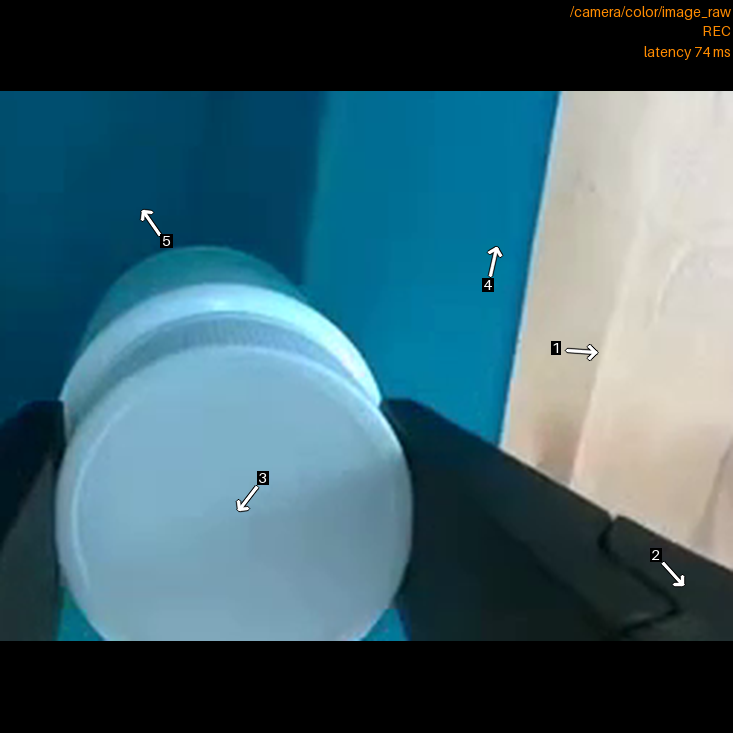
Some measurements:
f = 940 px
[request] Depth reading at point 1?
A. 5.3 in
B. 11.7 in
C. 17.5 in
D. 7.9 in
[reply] D. 7.9 in
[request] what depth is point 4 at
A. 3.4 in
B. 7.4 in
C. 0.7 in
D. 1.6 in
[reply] B. 7.4 in
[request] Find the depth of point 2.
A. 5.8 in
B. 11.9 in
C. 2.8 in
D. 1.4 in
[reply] C. 2.8 in
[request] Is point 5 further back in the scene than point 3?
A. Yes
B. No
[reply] A. Yes
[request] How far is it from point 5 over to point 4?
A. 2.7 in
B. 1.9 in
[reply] A. 2.7 in
